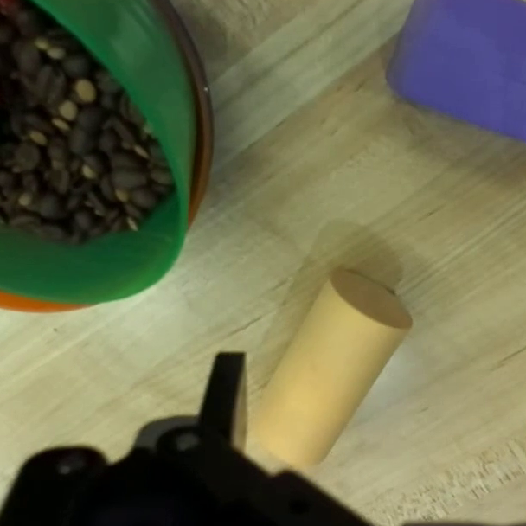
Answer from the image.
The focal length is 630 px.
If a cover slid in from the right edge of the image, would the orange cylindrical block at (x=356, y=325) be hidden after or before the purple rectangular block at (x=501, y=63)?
after
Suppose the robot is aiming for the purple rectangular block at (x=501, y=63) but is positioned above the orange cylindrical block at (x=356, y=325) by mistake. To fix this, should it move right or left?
right
